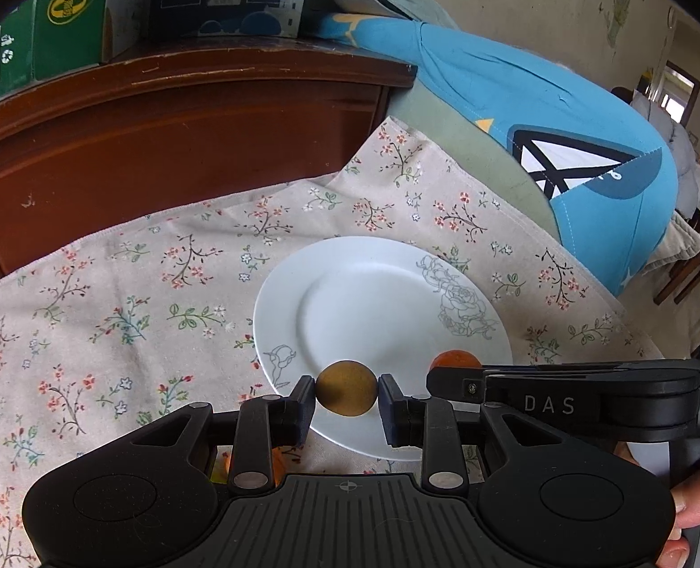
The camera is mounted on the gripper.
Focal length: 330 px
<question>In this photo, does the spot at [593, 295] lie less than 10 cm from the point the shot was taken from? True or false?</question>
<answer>False</answer>
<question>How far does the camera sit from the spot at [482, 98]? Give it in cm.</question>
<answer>26.6 cm</answer>
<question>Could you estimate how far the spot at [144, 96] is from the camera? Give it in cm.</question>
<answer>19.8 cm</answer>
